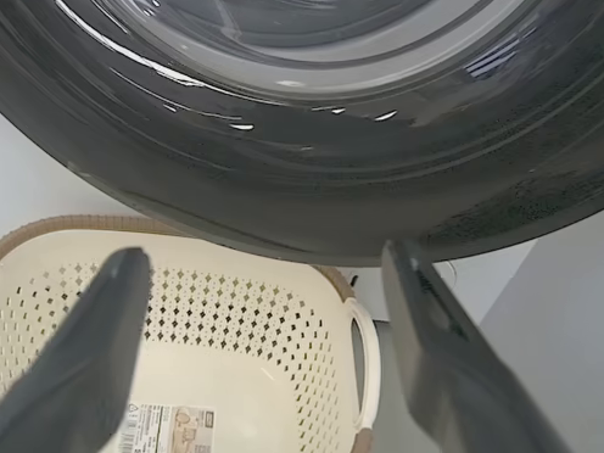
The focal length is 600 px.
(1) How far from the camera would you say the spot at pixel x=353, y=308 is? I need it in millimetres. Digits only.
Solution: 456
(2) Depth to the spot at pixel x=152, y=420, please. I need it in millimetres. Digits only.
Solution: 503
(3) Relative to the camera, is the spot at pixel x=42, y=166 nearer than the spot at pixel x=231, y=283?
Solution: yes
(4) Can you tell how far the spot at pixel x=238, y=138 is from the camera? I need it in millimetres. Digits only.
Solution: 368
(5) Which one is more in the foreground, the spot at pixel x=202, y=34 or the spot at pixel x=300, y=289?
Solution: spot at pixel x=202, y=34
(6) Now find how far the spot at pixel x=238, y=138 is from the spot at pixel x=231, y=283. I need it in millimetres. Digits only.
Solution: 183
